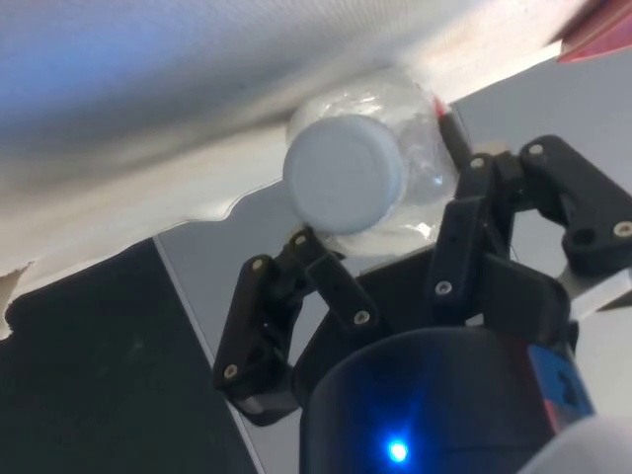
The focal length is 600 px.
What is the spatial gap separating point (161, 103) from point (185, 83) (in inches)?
0.40

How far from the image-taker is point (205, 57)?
11.0cm

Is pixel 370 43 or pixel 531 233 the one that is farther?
pixel 531 233

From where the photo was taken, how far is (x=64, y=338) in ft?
3.756

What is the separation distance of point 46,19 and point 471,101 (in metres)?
1.337

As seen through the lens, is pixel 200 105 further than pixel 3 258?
No

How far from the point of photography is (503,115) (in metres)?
1.315

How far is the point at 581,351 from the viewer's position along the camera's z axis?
4.386ft

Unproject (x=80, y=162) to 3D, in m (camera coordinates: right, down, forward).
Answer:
(-0.061, -0.022, 0.155)

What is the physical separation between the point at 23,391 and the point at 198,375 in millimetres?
488

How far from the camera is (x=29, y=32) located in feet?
0.233

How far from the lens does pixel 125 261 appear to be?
1.355 m

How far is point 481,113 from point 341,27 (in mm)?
1268

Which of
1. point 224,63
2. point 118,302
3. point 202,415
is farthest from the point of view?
point 202,415

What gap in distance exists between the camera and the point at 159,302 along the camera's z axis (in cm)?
141.9

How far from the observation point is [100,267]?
4.202 ft

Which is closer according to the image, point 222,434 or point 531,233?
point 531,233

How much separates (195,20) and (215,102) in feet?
0.202

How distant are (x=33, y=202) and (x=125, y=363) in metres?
1.152

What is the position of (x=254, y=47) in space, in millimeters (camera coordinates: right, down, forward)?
(-12, -39, 116)

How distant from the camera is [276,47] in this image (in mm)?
123

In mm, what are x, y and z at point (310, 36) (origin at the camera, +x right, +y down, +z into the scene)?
(-2, -44, 126)

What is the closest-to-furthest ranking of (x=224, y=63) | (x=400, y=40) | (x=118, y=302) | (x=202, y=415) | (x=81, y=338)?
(x=224, y=63)
(x=400, y=40)
(x=81, y=338)
(x=118, y=302)
(x=202, y=415)
